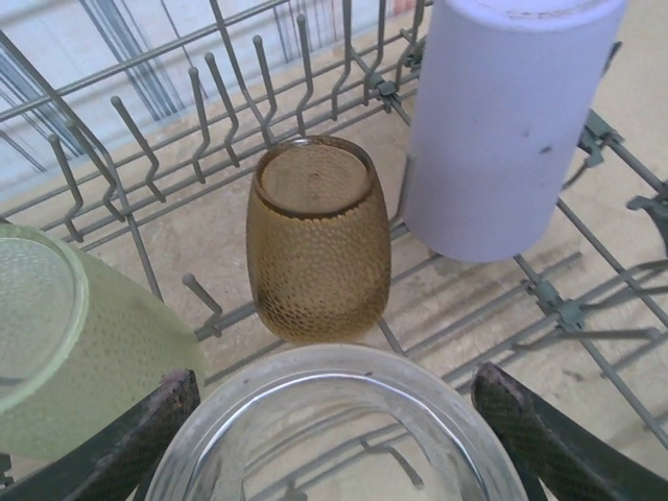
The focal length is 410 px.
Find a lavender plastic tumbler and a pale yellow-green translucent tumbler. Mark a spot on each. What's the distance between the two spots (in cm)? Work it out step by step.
Lavender plastic tumbler: at (501, 137), depth ~ 15.4 cm
Pale yellow-green translucent tumbler: at (64, 343), depth ~ 11.5 cm
Difference across the image ~ 15.8 cm
Depth difference = 15.4 - 11.5 = 3.9 cm
Total distance = sqrt(difference across the image**2 + depth difference**2) = sqrt(15.8**2 + 3.9**2) = 16.3 cm
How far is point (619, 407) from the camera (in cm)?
23.0
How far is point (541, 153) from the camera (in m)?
0.159
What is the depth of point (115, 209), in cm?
29.3
